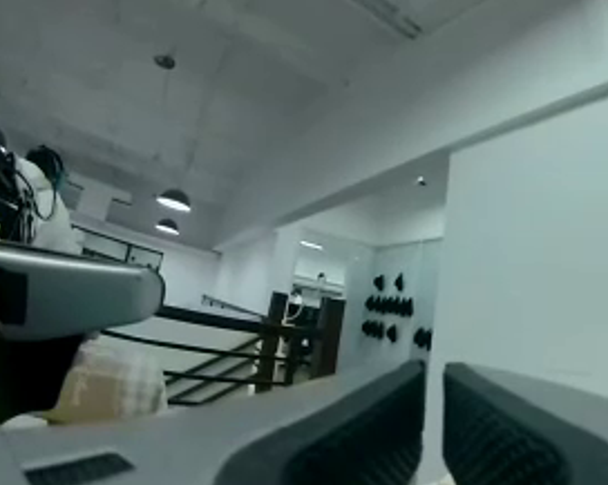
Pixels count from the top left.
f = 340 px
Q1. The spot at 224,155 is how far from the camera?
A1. 6.58 m

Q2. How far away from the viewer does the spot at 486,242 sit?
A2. 1.36 m

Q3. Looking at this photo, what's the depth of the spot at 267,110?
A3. 4.86 m

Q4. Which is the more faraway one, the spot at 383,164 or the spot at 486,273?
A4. the spot at 383,164

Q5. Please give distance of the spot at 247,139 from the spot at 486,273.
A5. 5.19 m

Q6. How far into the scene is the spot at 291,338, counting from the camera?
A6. 2.63 m

